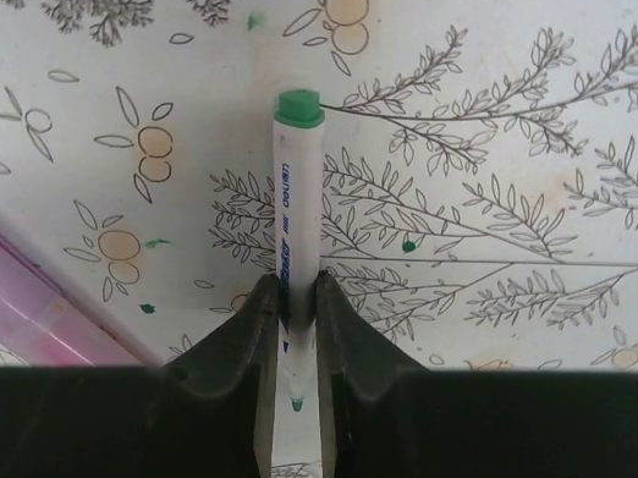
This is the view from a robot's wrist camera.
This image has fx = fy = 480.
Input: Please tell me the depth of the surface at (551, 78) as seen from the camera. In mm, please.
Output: Around 121 millimetres
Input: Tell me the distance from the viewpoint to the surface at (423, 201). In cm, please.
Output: Around 13.8 centimetres
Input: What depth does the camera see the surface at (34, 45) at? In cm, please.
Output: Around 11.5 centimetres
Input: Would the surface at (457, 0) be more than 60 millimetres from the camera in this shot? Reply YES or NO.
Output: YES
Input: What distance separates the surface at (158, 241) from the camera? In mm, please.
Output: Around 144 millimetres
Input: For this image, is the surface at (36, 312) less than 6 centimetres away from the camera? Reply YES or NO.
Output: NO
